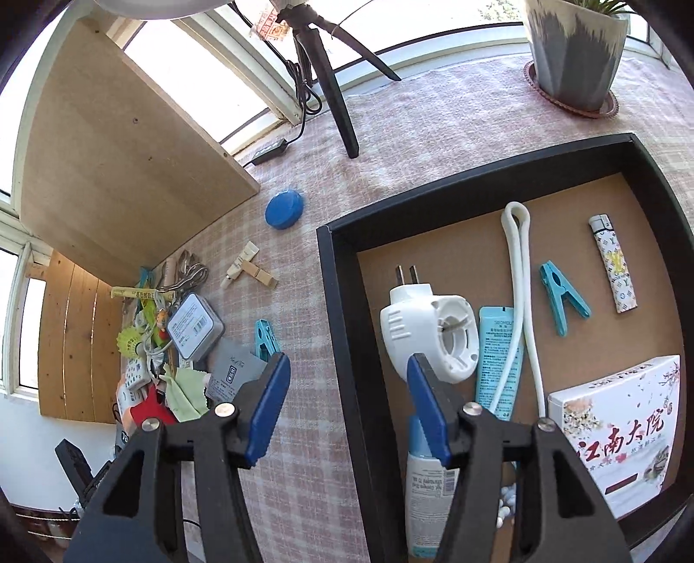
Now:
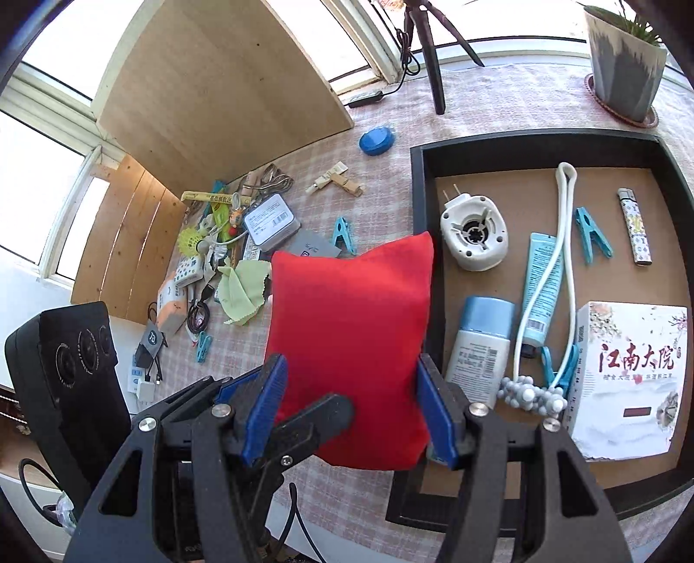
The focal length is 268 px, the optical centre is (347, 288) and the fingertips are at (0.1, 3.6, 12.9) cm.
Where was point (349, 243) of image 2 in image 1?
[274, 351]
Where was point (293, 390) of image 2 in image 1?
out of view
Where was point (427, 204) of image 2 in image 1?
[344, 306]
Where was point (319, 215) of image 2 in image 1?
[239, 314]
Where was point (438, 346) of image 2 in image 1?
[391, 467]
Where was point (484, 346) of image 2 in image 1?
[438, 471]
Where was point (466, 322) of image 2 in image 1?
[414, 447]
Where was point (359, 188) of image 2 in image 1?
[272, 279]
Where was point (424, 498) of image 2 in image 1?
out of view
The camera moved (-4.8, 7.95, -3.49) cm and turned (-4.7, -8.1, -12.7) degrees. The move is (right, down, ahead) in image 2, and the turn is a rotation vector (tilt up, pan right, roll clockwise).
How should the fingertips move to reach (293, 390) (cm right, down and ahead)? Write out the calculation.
Match in image 1: out of view, so can't triangulate
Estimated depth ~ 12.5 cm
Right of the camera ~ -2.7 cm
Down from the camera ~ 5.1 cm
From the fingertips = (right, down, depth) - fingertips = (-2.7, 5.1, 12.5) - (0.1, 3.6, 12.9) = (-2.8, 1.5, -0.4) cm
If I closed now, would that point be between the fingertips? maybe
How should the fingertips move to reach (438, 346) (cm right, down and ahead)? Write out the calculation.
Match in image 1: (391, 467)
Lens distortion: too large to triangulate
Estimated depth ~ 21.1 cm
Right of the camera ~ 7.6 cm
Down from the camera ~ 4.8 cm
From the fingertips = (right, down, depth) - fingertips = (7.6, 4.8, 21.1) - (0.1, 3.6, 12.9) = (7.5, 1.2, 8.2) cm
If I closed now, would that point be between the fingertips? no
